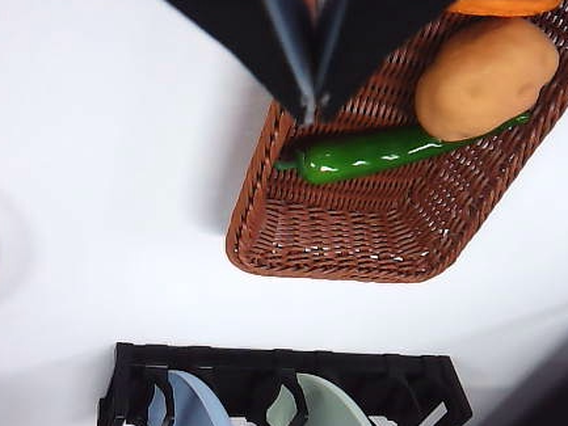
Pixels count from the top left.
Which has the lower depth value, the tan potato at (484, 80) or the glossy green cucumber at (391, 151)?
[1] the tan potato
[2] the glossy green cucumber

[1]

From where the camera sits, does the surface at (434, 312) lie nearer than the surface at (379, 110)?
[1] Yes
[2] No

[2]

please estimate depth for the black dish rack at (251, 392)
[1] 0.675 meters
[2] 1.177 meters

[1]

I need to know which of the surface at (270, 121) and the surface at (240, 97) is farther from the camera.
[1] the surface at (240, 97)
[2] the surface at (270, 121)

[1]

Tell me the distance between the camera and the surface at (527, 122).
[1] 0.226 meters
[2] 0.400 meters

[2]

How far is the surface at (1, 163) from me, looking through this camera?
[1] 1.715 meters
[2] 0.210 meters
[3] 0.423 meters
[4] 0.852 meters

[3]

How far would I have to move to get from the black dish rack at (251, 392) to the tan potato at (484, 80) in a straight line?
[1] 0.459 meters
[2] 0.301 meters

[1]

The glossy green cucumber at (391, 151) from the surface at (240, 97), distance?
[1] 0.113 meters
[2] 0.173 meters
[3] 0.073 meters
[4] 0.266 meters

[1]

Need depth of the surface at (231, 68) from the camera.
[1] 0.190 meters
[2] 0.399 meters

[2]

